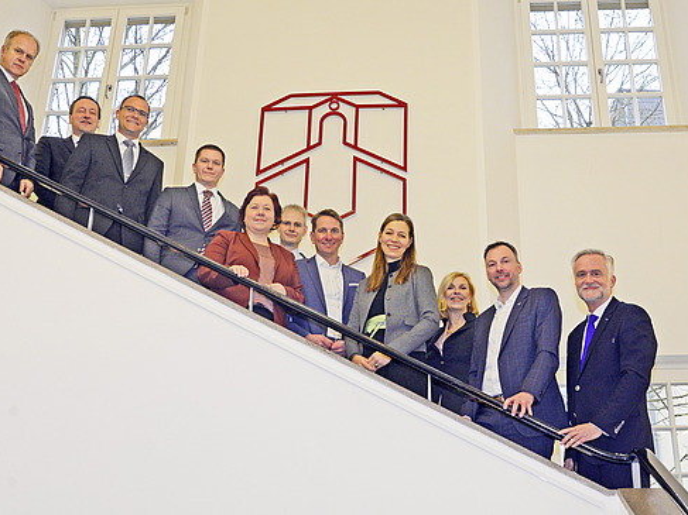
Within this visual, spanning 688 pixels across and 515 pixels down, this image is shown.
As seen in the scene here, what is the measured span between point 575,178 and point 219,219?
10.2 ft

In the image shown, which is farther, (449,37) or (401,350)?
(449,37)

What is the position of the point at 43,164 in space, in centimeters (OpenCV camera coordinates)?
(-149, -46, 441)

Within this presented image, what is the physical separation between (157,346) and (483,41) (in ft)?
13.6

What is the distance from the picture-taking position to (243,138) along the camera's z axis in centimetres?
660

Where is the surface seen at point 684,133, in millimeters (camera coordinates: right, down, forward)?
(2537, -927, 6406)

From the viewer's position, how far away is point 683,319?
232 inches

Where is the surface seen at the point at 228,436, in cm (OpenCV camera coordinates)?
(-46, 71, 348)

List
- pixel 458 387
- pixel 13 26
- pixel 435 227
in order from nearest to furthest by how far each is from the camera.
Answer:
pixel 458 387
pixel 435 227
pixel 13 26

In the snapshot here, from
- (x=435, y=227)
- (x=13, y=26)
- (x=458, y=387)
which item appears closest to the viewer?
(x=458, y=387)

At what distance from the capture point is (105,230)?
161 inches

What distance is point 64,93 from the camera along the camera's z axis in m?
7.52

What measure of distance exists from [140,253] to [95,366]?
67 centimetres

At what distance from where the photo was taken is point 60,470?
11.4 feet

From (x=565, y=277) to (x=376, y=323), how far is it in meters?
2.66

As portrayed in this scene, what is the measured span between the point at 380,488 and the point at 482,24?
4464 mm

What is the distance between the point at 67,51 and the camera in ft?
25.1

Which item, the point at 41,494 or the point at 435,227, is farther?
the point at 435,227

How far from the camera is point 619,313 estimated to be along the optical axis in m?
3.42

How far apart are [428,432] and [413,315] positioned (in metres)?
0.59

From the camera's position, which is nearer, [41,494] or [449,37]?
[41,494]

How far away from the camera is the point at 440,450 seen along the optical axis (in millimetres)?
3351

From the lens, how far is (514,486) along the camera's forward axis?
10.7ft
